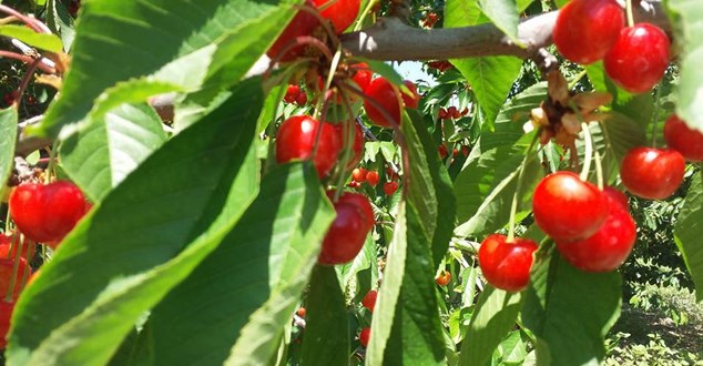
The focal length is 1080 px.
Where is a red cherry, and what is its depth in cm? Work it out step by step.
Pixel: (603, 243)
Opposite edges: (573, 265), (632, 220)
Span in pixels = √((632 - 573)² + (265 - 220)²) = 74 px
True span ≈ 2.2 cm
Distance = focal length · true span / span in pixels = 1080 · 2.2 / 74 = 32.1 cm
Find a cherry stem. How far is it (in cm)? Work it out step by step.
Pixel: (518, 191)
Opposite edges: (507, 241), (536, 133)
Span in pixels = √((536 - 507)² + (241 - 133)²) = 112 px
True span ≈ 3.6 cm
Distance = focal length · true span / span in pixels = 1080 · 3.6 / 112 = 34.7 cm
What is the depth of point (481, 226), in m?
0.397
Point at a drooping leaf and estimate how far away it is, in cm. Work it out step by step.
Pixel: (111, 149)
Opposite edges: (71, 179), (158, 115)
Span in pixels = √((158 - 71)² + (179 - 115)²) = 108 px
True span ≈ 3.1 cm
Distance = focal length · true span / span in pixels = 1080 · 3.1 / 108 = 31.0 cm
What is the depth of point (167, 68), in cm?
25.3
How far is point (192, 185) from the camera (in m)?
0.264
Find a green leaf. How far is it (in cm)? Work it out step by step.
Pixel: (429, 185)
Opposite edges: (413, 112), (438, 264)
Span in pixels = √((438 - 413)² + (264 - 112)²) = 154 px
True span ≈ 4.8 cm
Distance = focal length · true span / span in pixels = 1080 · 4.8 / 154 = 33.7 cm
